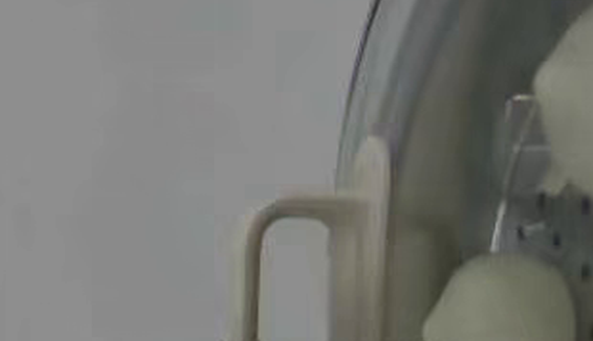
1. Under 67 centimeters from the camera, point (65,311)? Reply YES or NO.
YES
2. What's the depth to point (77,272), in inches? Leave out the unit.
19.1
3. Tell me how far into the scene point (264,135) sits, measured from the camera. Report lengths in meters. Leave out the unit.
0.516
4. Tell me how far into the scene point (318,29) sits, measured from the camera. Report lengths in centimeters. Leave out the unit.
52.7
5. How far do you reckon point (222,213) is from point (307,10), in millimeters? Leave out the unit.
179
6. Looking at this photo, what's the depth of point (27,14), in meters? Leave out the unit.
0.482
